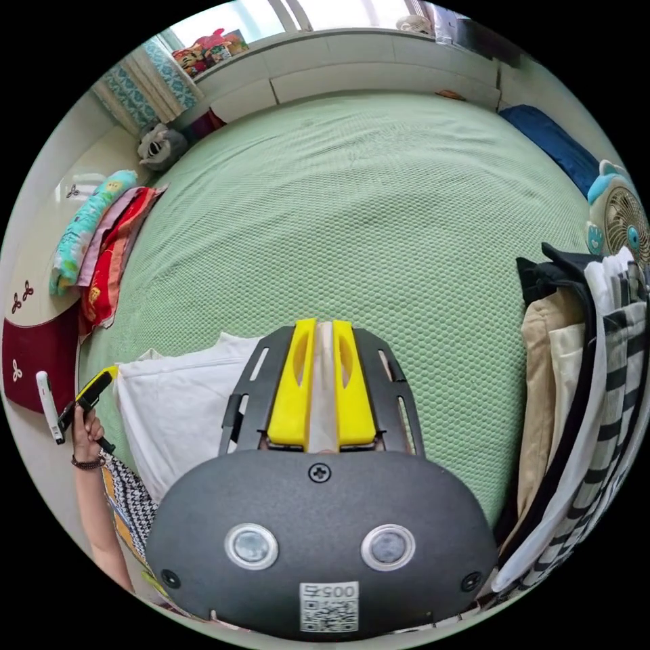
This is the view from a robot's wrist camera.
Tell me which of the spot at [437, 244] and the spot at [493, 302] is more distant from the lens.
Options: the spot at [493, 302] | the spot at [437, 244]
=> the spot at [437, 244]
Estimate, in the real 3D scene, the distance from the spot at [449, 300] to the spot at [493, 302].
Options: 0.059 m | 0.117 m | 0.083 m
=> 0.059 m
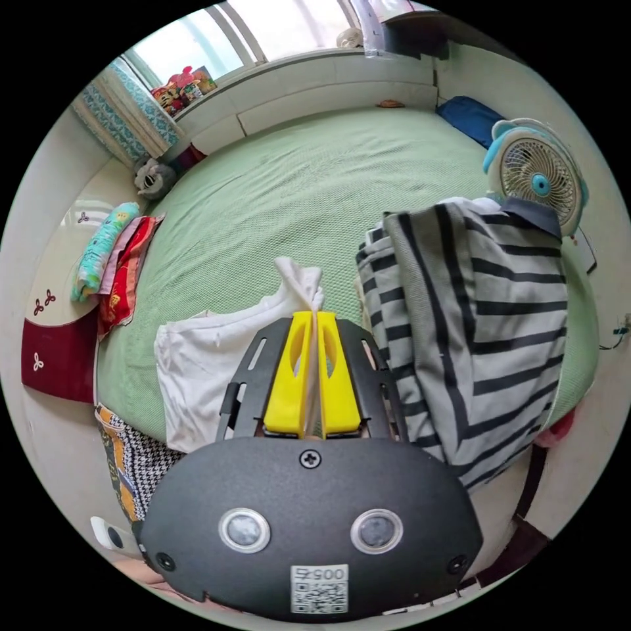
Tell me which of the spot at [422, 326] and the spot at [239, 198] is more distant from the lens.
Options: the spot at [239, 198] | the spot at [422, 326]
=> the spot at [239, 198]
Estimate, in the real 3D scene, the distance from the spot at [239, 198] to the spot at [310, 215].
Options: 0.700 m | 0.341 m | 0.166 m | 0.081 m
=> 0.341 m
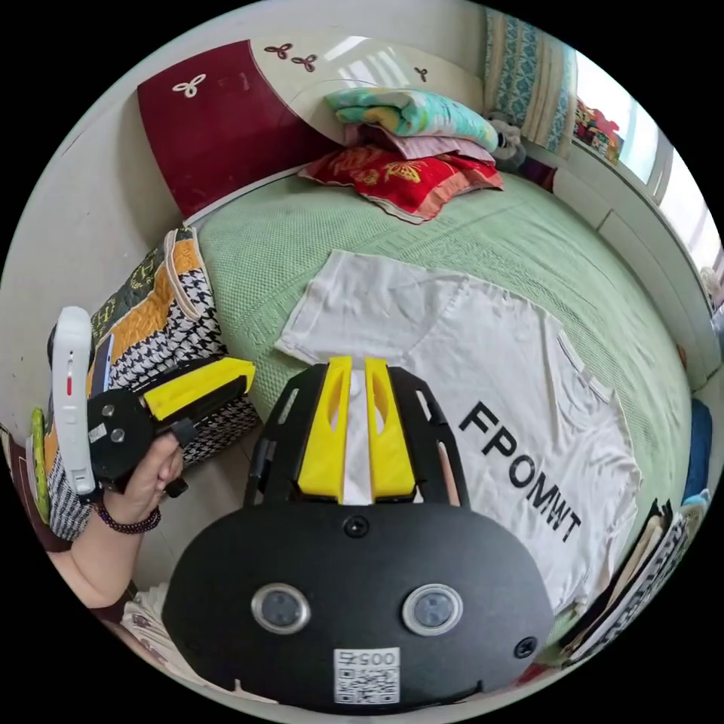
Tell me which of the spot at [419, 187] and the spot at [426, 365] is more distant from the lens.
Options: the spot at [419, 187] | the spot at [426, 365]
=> the spot at [419, 187]
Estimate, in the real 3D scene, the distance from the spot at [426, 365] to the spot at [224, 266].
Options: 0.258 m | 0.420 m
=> 0.420 m
